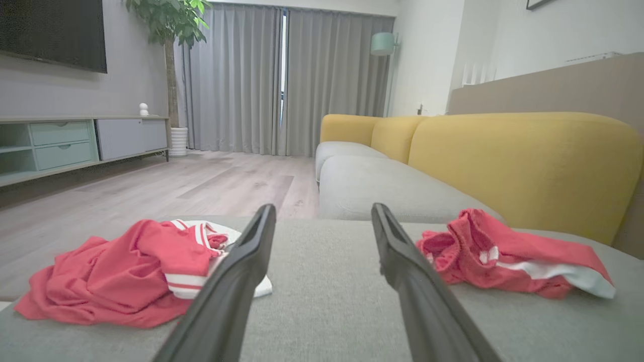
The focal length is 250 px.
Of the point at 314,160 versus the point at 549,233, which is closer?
the point at 549,233

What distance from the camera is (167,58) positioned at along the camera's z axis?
9.423ft

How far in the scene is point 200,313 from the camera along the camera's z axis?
6.4 cm

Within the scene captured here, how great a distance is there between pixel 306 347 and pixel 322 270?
118mm

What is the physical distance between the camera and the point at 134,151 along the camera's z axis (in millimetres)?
2223

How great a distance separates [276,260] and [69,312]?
0.233m

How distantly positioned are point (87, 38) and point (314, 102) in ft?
8.379

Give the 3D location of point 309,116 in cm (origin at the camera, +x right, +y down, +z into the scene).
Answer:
(-19.9, -114.1, 375.9)

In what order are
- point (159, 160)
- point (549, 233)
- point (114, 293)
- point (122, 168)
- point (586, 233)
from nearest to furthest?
point (114, 293)
point (549, 233)
point (586, 233)
point (122, 168)
point (159, 160)

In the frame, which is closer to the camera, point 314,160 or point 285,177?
point 285,177

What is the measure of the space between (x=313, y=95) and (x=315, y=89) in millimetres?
93

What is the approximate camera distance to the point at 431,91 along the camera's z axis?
2.146 meters

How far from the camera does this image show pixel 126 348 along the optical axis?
0.220 metres

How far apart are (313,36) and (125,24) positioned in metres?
2.227

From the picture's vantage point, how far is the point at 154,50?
286.7cm

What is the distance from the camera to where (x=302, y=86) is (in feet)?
11.954

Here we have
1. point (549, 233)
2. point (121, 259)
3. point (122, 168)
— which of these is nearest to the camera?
point (121, 259)

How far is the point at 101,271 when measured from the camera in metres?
0.279

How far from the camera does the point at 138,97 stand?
2.687 meters

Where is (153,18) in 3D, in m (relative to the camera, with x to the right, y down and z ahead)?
(-1.828, -1.882, 2.567)

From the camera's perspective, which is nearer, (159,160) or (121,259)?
(121,259)

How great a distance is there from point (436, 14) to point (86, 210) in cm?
299.2

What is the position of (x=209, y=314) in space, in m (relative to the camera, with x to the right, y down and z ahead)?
(-0.030, 0.033, 0.064)
